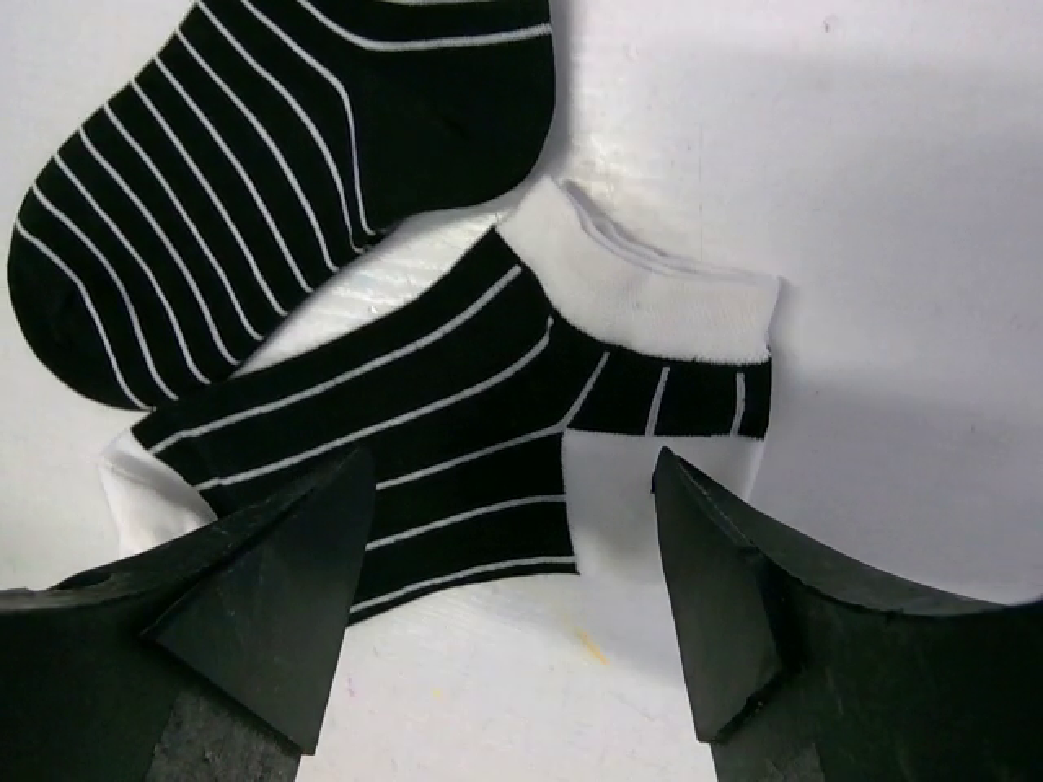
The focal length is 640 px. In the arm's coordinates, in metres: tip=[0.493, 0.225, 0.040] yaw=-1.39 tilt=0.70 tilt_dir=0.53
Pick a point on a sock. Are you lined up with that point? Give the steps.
Sock: at (548, 338)
Going straight down, the gripper lands at: (529, 448)
Offset right in the picture ≈ 0.005 m
Offset up in the picture ≈ 0.029 m
Picture right, in the arm's axes = (cos(yaw), sin(yaw)) = (cos(-1.39), sin(-1.39)) = (0.180, -0.984)
Picture up, in the arm's axes = (-sin(yaw), cos(yaw)) = (0.984, 0.180)
Move = offset right × picture right + offset up × picture up = 0.005 × (0.180, -0.984) + 0.029 × (0.984, 0.180) = (0.029, 0.000) m
New position = tip + move = (0.493, 0.225) + (0.029, 0.000) = (0.522, 0.225) m
Length of the move = √(0.029² + 0.000²) = 0.029 m
Lined up (within 0.02 m)? 0.029 ≥ 0.02, so no
